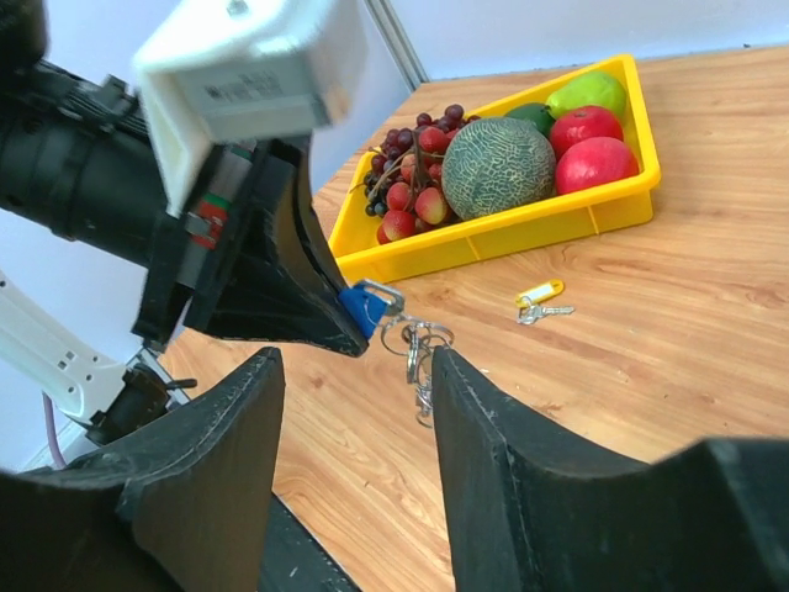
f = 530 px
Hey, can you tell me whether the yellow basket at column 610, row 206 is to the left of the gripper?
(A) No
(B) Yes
A
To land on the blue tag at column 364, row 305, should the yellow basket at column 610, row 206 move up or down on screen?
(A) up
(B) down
B
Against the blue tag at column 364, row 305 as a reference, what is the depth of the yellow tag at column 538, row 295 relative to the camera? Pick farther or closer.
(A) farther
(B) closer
A
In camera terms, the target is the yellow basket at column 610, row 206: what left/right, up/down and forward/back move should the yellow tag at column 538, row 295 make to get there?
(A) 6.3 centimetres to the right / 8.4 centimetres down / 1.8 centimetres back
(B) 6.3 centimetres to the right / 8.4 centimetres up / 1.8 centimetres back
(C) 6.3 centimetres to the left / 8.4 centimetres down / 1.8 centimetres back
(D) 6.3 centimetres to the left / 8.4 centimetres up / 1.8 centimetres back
B
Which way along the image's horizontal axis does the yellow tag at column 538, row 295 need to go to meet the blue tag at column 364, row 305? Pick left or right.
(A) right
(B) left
B
